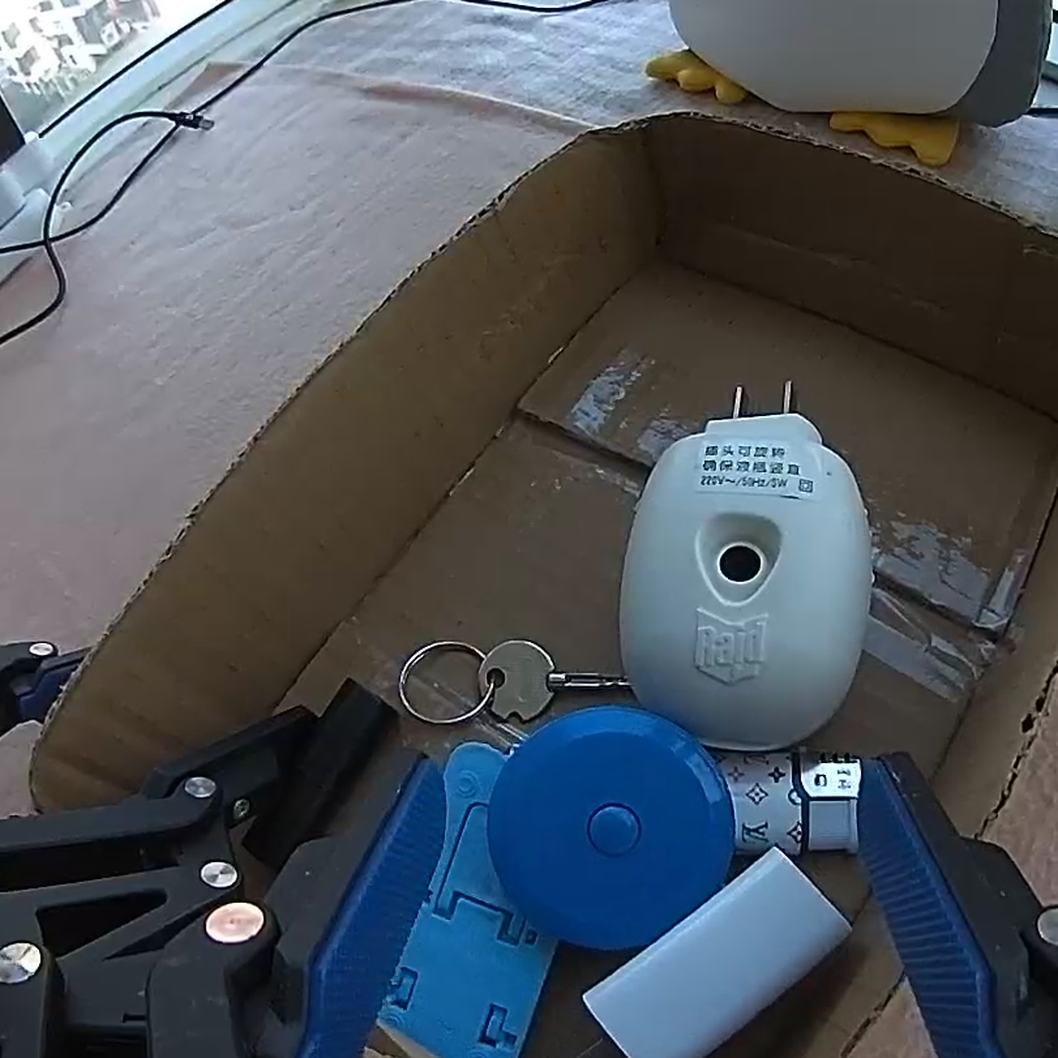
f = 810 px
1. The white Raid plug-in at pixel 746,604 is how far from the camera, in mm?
153 mm
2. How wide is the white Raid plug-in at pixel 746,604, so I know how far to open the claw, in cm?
5.1 cm
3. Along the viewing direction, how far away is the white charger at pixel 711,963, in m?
0.129 m
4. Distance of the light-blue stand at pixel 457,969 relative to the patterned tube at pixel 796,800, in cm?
8.2 cm
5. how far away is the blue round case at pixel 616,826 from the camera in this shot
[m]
0.151 m
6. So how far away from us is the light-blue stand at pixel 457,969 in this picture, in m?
0.153 m
